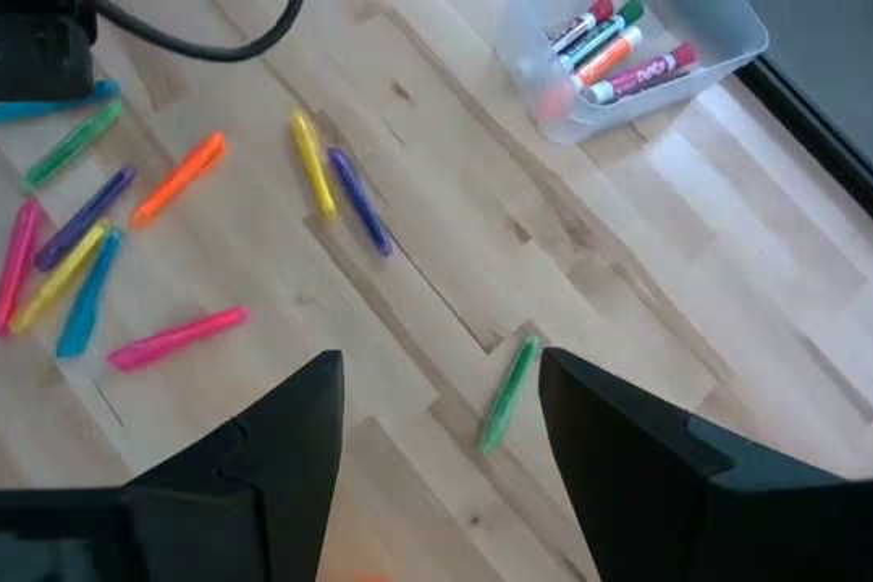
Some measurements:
1. Want to know: the green marker near 497,421 or the yellow-orange marker near 206,154, nearer the gripper tips?
It would be the green marker.
2. What advance is still needed to bring the fingertips level with the yellow marker near 62,277?
The yellow marker near 62,277: 21.2 centimeters.
3. How far ahead, along the approach direction, is the purple marker near 62,241 from the gripper fingers?
Around 22.8 centimeters forward.
4. Do we move right or left to line up with the purple marker near 62,241?
Confirmed: left.
5. The yellow marker near 62,277 sideways from the fingers: how far?
22.4 centimeters left.
